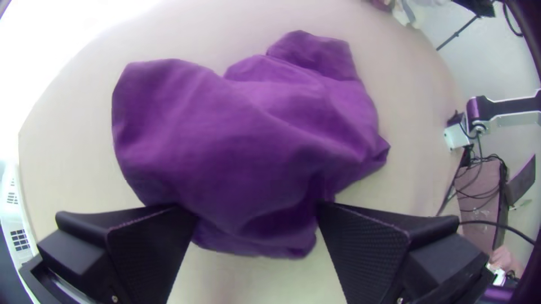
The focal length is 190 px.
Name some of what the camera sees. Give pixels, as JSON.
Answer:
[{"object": "t-shirt", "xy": [243, 141]}]

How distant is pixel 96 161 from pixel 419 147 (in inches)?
22.18

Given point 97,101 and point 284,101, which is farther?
point 97,101

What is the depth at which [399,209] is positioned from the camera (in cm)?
25.1

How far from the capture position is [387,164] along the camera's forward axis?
0.262m

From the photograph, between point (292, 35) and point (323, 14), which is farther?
point (323, 14)

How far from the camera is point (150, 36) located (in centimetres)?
27.0

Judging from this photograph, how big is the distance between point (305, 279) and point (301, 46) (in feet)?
1.039

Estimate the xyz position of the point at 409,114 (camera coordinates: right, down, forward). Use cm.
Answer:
(29.6, -8.1, 28.5)

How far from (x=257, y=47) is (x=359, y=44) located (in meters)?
0.210

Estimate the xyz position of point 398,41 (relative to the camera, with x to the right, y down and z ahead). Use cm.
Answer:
(35.0, -28.2, 32.4)

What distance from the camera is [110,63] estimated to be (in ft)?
0.837

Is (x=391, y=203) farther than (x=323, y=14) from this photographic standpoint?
No

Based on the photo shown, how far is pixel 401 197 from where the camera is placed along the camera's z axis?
0.255 m

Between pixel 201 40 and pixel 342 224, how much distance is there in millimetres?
324

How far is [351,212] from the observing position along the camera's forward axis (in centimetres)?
7.2

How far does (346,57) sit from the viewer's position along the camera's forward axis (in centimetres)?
24.1

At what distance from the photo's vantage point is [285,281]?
222 mm
